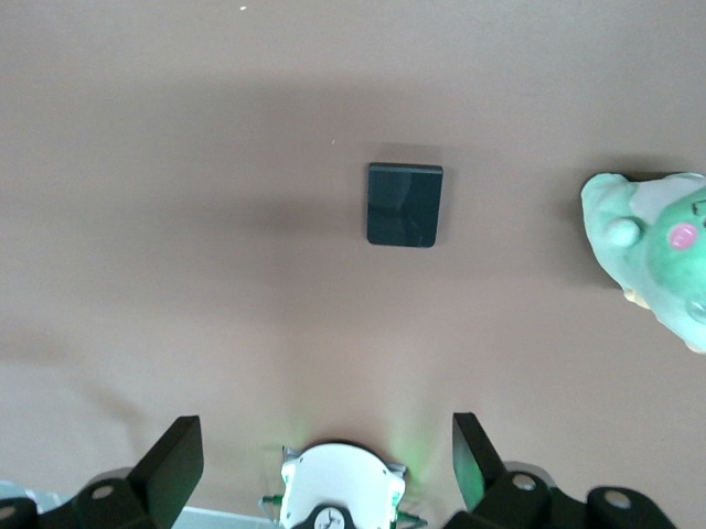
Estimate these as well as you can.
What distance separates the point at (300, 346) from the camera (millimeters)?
approx. 545 millimetres
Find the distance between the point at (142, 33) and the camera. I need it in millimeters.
approx. 388 millimetres
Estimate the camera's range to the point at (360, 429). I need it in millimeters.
approx. 604 millimetres
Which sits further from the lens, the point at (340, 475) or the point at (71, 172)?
the point at (340, 475)
